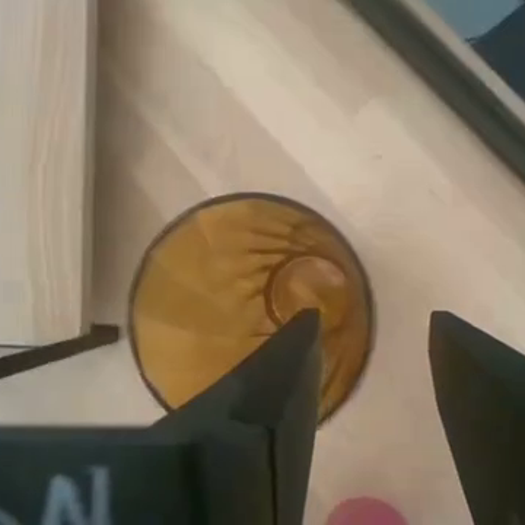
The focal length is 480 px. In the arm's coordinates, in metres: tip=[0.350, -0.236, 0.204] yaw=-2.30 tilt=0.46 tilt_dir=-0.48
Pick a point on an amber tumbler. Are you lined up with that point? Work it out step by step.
Amber tumbler: pixel (248, 261)
Going straight down, the gripper lands at: (381, 318)
Error right in the image ≈ -0.052 m
Error up in the image ≈ 0.026 m
Image right, in the arm's axes = (cos(yaw), sin(yaw)) = (cos(-2.30), sin(-2.30)) = (-0.666, -0.746)
Image up, in the arm's axes = (-sin(yaw), cos(yaw)) = (0.746, -0.666)
Move = error right × image right + error up × image up = -0.052 × (-0.666, -0.746) + 0.026 × (0.746, -0.666) = (0.054, 0.021) m
New position = tip + move = (0.350, -0.236) + (0.054, 0.021) = (0.404, -0.215) m
Length of the move = √(0.054² + 0.021²) = 0.058 m
Lined up (within 0.02 m)? 0.058 ≥ 0.02, so no
